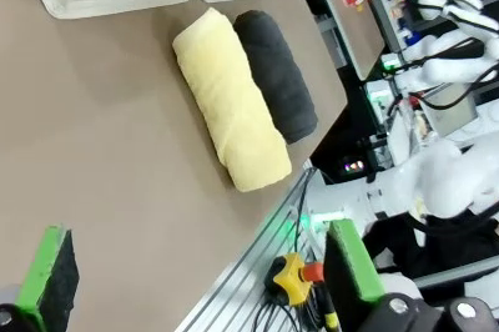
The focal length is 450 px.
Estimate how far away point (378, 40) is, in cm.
255.3
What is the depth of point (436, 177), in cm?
87.0
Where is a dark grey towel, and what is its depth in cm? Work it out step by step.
Pixel: (276, 71)
Edge pixels: (247, 11), (305, 136)
Apparent span = √((305 − 247)² + (136 − 11)²) = 138 px
Physical span ≈ 20.9 cm
Distance from the camera = focal length × physical span ÷ apparent span = 450 × 20.9 ÷ 138 = 68.2 cm
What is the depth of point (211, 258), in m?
0.484
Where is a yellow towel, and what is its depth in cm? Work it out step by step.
Pixel: (212, 59)
Edge pixels: (194, 23), (266, 183)
Apparent span = √((266 − 194)² + (183 − 23)²) = 175 px
Physical span ≈ 20.8 cm
Distance from the camera = focal length × physical span ÷ apparent span = 450 × 20.8 ÷ 175 = 53.5 cm
